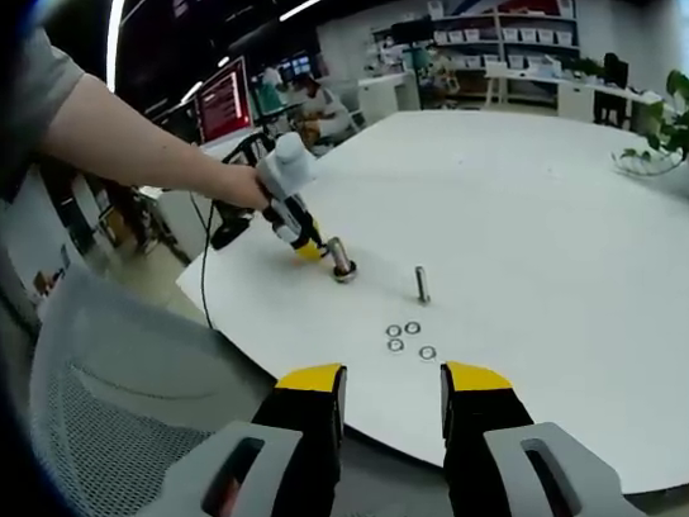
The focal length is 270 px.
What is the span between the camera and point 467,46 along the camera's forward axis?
347.9cm

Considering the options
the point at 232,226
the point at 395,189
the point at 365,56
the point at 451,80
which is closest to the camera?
the point at 395,189

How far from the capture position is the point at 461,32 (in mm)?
3362

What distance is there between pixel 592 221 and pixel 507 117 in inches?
28.69

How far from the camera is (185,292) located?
52.7cm

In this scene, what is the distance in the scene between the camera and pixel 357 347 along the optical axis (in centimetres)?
30.8

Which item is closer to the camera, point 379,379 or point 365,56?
point 379,379

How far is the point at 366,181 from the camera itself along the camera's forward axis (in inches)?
25.02

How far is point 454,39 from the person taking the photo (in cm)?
356.5

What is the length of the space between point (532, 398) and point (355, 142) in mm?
948

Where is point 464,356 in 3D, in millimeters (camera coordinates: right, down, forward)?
(125, 108, 254)

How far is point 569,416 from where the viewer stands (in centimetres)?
15.5

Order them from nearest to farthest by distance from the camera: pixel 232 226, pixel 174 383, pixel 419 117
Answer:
pixel 174 383 < pixel 232 226 < pixel 419 117

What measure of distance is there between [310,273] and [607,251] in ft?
1.59

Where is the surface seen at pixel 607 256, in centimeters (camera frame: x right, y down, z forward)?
(38.7, 0.2, 25.5)

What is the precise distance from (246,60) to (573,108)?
2867 mm

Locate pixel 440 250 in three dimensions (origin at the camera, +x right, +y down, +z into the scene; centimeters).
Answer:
(14.4, -1.2, 38.7)

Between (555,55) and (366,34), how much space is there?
11.866 ft

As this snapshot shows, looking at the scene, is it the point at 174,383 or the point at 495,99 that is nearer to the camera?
the point at 174,383

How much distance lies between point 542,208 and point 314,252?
0.41 meters

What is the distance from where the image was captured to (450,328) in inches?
11.23

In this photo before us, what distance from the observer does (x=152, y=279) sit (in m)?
2.48

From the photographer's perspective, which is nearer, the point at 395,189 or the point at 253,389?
the point at 253,389
